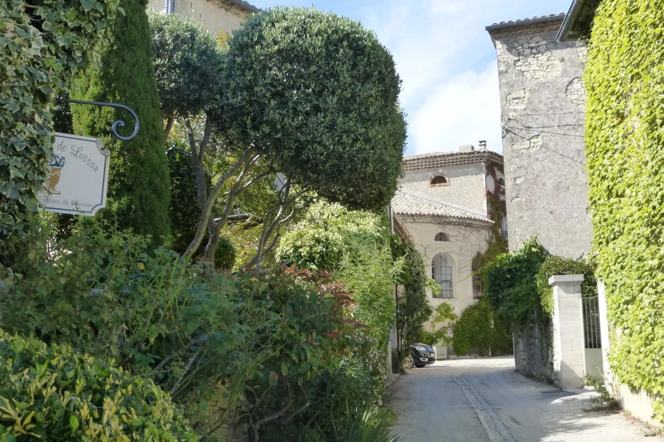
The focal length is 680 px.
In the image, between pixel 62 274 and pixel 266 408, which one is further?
pixel 266 408

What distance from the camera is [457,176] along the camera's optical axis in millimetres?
39373

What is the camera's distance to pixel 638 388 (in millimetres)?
9156

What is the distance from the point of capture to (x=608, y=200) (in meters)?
9.82

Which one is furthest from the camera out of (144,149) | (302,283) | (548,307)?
(548,307)

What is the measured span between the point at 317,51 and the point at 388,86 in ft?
3.81

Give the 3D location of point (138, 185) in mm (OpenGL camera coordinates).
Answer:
(-2008, 371, -7036)

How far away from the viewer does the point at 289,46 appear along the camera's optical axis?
9.21m

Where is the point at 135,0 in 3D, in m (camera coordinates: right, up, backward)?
(-2.15, 2.42, -7.46)

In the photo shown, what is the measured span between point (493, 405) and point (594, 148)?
4909 millimetres

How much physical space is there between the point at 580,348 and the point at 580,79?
9755mm

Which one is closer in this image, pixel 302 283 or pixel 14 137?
pixel 14 137

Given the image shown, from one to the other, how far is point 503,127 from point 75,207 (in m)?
17.5

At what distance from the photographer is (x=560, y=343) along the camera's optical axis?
13.6m

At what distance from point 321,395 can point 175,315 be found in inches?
135

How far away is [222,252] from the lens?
38.1ft

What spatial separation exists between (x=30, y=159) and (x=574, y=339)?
11.9 meters

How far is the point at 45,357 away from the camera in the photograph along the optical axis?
8.04ft

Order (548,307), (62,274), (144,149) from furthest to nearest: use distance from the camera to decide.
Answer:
(548,307) → (144,149) → (62,274)

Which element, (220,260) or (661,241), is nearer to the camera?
(661,241)

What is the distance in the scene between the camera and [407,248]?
21.0 metres

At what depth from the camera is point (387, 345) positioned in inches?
635

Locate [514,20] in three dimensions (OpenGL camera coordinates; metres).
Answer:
(5.46, 5.99, -20.62)
